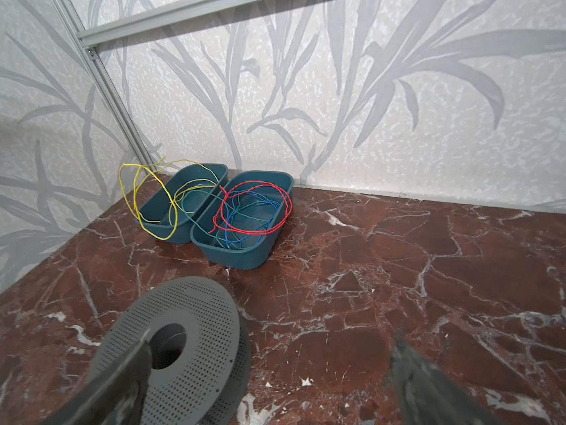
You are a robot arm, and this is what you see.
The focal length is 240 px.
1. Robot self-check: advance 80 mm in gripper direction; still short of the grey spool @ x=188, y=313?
Yes
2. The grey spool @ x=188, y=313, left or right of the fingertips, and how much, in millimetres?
110 to the left
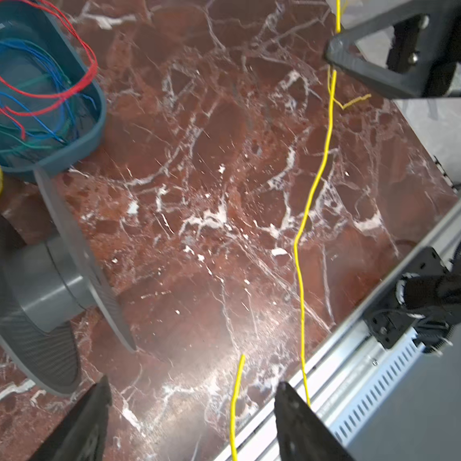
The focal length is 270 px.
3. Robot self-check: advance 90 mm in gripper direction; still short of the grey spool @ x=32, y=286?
Yes
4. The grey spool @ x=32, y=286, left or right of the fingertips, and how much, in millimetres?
136 to the left
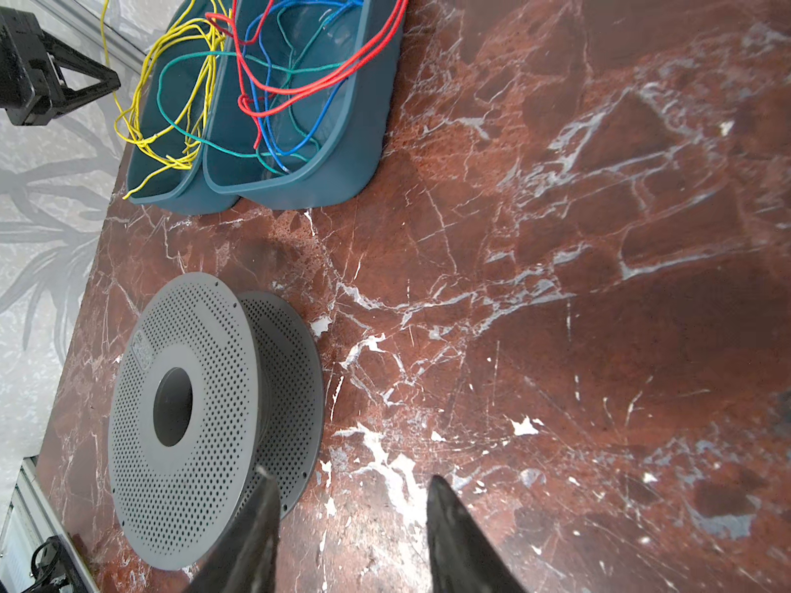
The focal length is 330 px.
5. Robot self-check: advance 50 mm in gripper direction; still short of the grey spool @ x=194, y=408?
Yes
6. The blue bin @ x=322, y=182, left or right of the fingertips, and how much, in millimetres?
15 to the left
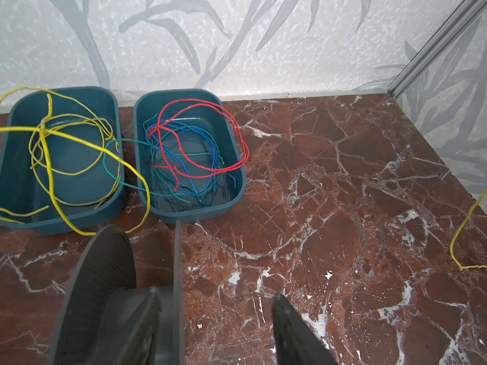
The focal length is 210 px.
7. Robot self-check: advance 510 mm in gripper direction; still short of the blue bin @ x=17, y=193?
No
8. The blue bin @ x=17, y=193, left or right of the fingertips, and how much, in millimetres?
289 to the left
